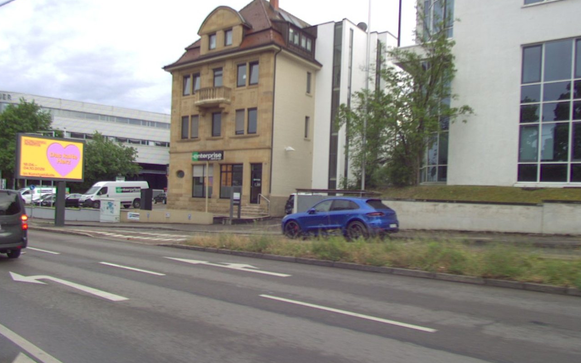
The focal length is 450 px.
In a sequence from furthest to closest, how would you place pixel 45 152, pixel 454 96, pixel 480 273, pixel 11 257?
pixel 45 152 > pixel 454 96 > pixel 11 257 > pixel 480 273

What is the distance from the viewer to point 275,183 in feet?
99.1

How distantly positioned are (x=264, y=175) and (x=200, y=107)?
7.05 meters

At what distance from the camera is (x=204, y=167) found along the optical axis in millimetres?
33029

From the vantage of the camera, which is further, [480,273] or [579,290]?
[480,273]

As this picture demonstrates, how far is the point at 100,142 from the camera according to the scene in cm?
7516

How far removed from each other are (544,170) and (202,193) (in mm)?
22006

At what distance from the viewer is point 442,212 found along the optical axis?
730 inches

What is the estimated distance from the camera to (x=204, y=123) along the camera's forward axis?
109ft

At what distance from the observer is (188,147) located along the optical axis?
34094 millimetres

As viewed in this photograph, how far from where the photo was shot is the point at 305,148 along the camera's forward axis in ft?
108

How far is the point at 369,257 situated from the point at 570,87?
14.5 meters

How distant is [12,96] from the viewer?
71.3 m

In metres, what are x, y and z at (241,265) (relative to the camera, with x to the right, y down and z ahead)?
(-1.26, 2.09, 11.42)

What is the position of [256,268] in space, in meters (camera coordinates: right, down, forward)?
(-0.82, 2.05, 10.80)

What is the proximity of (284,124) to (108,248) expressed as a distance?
17.3m

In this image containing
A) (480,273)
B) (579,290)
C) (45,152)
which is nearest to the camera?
(579,290)

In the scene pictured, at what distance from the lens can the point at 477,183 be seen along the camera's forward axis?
835 inches

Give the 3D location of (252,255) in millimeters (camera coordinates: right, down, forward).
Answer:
(-1077, 2033, 12623)

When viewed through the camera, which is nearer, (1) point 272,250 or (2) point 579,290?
(2) point 579,290

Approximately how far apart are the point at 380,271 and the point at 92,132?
259 feet

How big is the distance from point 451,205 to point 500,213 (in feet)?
6.00

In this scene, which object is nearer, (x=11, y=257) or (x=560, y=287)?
(x=560, y=287)
